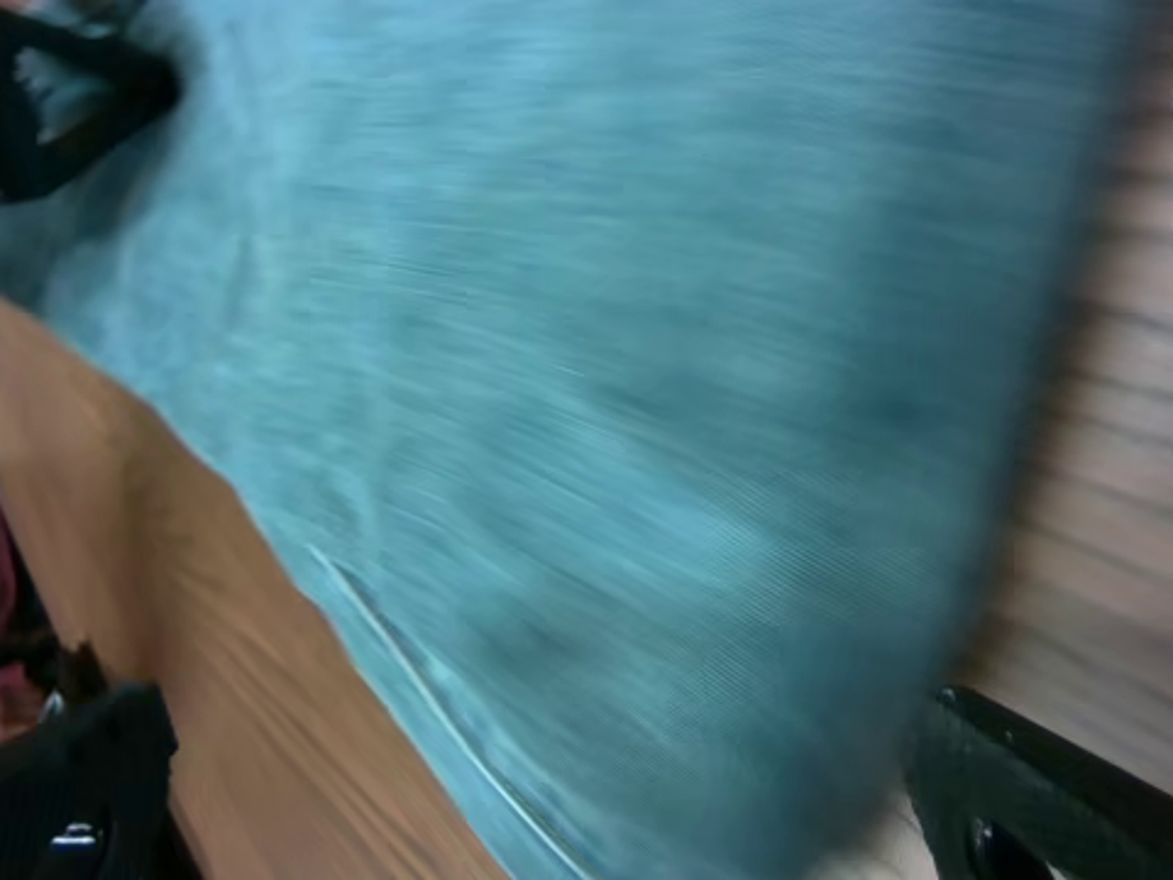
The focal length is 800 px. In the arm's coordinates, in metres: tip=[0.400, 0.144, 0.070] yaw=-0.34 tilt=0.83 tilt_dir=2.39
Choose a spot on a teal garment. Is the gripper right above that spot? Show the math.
Teal garment: pixel (570, 279)
Spot straight below the gripper: (716, 641)
Error right in the picture ≈ -0.033 m
Error up in the picture ≈ 0.056 m
Picture right, in the arm's axes = (cos(yaw), sin(yaw)) = (cos(-0.34), sin(-0.34)) = (0.943, -0.333)
Picture up, in the arm's axes = (-sin(yaw), cos(yaw)) = (0.333, 0.943)
Move = error right × picture right + error up × picture up = -0.033 × (0.943, -0.333) + 0.056 × (0.333, 0.943) = (-0.012, 0.064) m
Target = tip + move = (0.400, 0.144) + (-0.012, 0.064) = (0.388, 0.208) m
Length of the move = √((-0.012)² + 0.064²) = 0.065 m
Lined up (within 0.02 m)? 0.065 ≥ 0.02, so no
